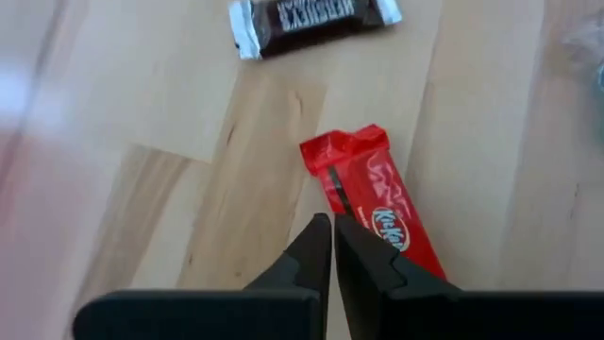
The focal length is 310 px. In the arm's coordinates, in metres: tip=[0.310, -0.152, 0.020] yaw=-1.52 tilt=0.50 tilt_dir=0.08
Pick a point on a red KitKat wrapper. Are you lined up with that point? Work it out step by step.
Red KitKat wrapper: pixel (378, 212)
Where the gripper would land: (328, 225)
Error right in the picture ~ 0.020 m
Error up in the picture ~ 0.005 m
Picture right, in the arm's axes = (cos(yaw), sin(yaw)) = (cos(-1.52), sin(-1.52)) = (0.051, -0.999)
Picture up, in the arm's axes = (-sin(yaw), cos(yaw)) = (0.999, 0.051)
Move = error right * picture right + error up * picture up = 0.020 * (0.051, -0.999) + 0.005 * (0.999, 0.051) = (0.006, -0.020) m
Goal = tip + move = (0.310, -0.152) + (0.006, -0.020) = (0.316, -0.172) m
Length of the move = sqrt(0.006**2 + (-0.020)**2) = 0.021 m
Lined up (within 0.02 m)? 0.021 >= 0.02, so no
